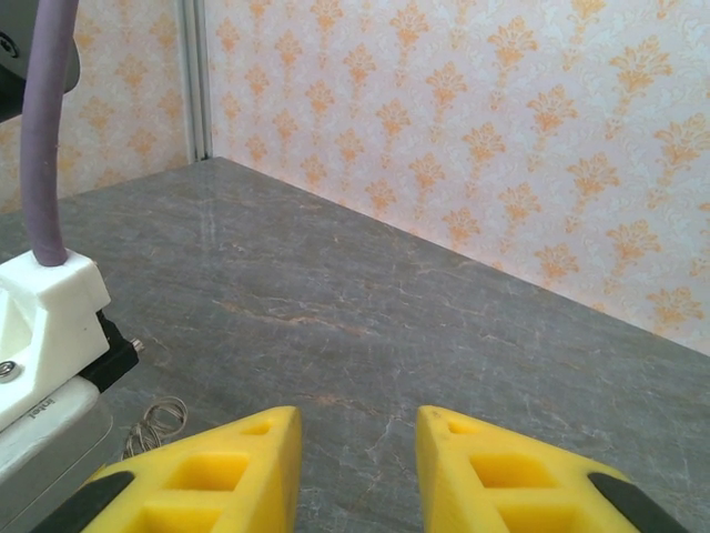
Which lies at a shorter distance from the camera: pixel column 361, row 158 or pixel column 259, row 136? pixel column 361, row 158
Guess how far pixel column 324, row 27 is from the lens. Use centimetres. 65.4
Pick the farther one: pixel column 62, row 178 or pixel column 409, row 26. pixel column 62, row 178
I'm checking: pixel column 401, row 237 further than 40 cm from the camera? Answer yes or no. yes
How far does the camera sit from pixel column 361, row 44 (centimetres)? 63.1
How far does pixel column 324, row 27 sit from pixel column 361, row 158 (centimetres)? 20.2
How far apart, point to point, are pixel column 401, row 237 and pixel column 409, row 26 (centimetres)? 29.4
